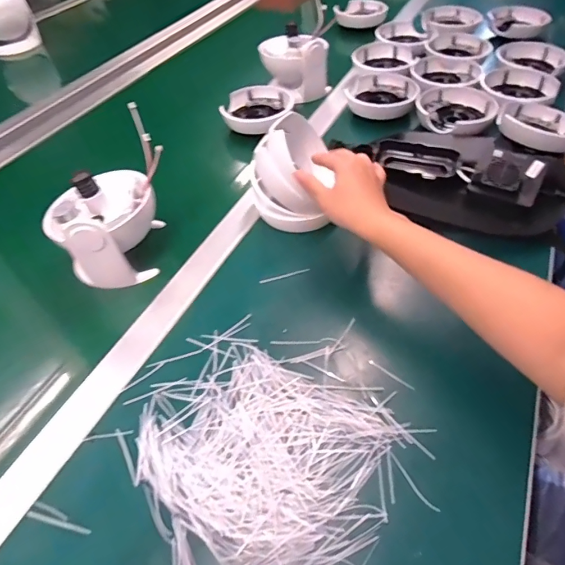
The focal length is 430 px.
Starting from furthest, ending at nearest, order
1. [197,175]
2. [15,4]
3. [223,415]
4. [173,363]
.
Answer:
1. [197,175]
2. [15,4]
3. [173,363]
4. [223,415]

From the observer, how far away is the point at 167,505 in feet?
1.135

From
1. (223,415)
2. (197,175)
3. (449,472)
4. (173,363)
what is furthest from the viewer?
(197,175)

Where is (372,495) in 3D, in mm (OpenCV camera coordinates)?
(69, 164, 339)

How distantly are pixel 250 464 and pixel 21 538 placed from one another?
6.94 inches

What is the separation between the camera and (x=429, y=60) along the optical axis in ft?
2.581

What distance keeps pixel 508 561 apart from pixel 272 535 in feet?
0.551

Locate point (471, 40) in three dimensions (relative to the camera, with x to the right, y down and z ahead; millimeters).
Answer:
(366, -469, 809)

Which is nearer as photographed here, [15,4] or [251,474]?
[251,474]

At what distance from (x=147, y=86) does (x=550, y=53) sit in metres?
1.037

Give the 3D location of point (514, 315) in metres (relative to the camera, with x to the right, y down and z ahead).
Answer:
(0.176, 0.025, 0.325)

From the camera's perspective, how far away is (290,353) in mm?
426

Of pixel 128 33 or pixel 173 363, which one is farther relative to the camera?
pixel 128 33

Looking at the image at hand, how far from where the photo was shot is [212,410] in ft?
1.289

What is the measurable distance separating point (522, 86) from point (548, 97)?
0.055 metres

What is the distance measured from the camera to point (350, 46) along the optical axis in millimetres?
997

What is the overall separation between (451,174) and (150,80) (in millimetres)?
1045

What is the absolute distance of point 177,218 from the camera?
56.99 inches

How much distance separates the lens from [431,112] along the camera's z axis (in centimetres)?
65.9

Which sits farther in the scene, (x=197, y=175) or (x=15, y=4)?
(x=197, y=175)

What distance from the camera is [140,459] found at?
1.218 ft

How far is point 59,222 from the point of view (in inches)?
17.81

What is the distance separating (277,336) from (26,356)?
0.791 metres
